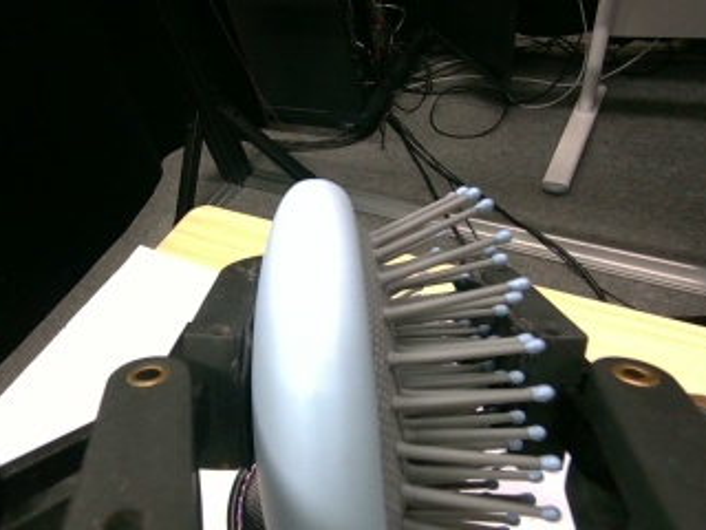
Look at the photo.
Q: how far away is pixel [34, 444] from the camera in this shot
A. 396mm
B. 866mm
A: A.
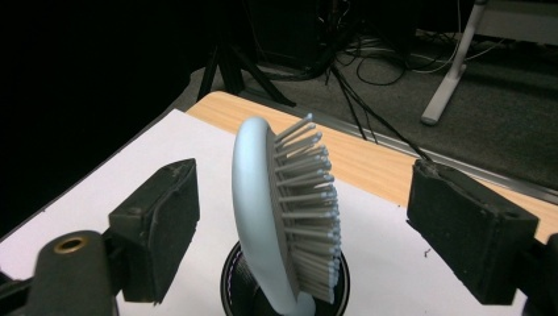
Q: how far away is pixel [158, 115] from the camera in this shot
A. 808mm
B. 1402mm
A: B.
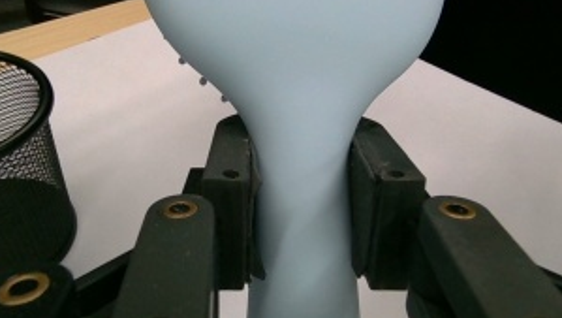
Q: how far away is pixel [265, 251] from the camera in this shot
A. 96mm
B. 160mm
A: A.
